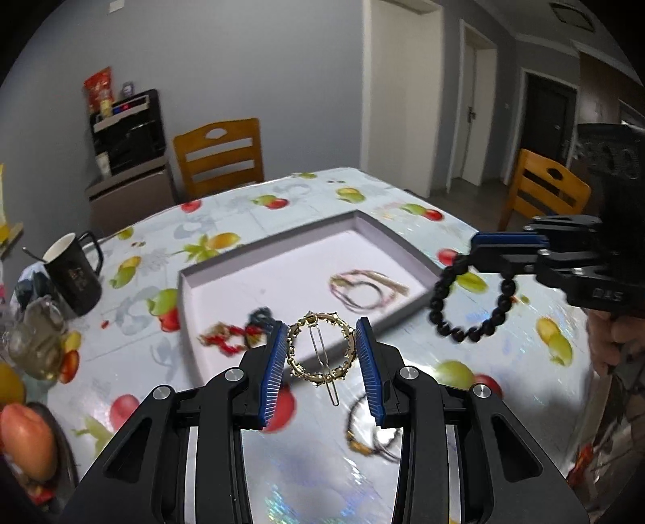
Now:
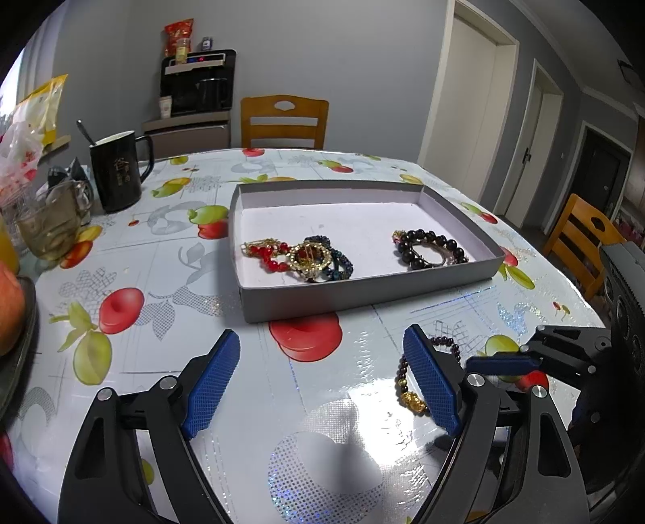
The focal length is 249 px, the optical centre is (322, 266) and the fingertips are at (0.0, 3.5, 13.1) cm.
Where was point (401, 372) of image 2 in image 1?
[347, 425]
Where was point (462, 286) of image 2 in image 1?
[405, 319]
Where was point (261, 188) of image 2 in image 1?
[201, 267]
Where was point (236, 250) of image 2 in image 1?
[193, 343]
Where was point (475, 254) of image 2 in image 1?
[416, 275]
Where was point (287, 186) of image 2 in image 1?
[223, 258]
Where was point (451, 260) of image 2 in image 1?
[390, 295]
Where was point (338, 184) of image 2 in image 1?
[272, 239]
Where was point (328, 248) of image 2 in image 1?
[271, 321]
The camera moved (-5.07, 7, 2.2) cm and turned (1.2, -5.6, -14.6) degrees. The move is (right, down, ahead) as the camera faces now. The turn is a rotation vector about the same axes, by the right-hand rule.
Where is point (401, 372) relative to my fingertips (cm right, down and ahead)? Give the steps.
Same point in image 1: (347, 425)
Lens distortion: too large to triangulate
Depth by eye ≈ 15.7 cm
Right of the camera ≈ 5.5 cm
Down from the camera ≈ 7.4 cm
Offset = (right, down, depth) − fingertips = (5.5, 7.4, 15.7) − (0.0, 3.5, 13.1) = (5.5, 3.9, 2.6) cm
Is that point where the fingertips would close? no
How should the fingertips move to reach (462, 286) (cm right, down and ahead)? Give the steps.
Same point in image 1: (405, 319)
Lens distortion: large, but it mostly cancels out here
With the camera's turn undone = (405, 319) rotated by (-1.2, 5.6, 14.6) degrees = (416, 350)
Parallax in y = 350 − 286 = 64 px
Pixels from centre = 350 − 266 = 84 px
Depth = (focal length × move down − pixels from centre × move ahead) / parallax = (249 × 7 − 84 × 2.2) / 64 = (1743 − 184.8) / 64 = 1558.2 / 64 = 24.3 cm
Right of the camera ≈ 15.3 cm
Down from the camera ≈ 2.2 cm
Offset = (right, down, depth) − fingertips = (15.3, 2.2, 24.3) − (0.0, 3.5, 13.1) = (15.3, -1.3, 11.2) cm
Is that point where the fingertips would close? no
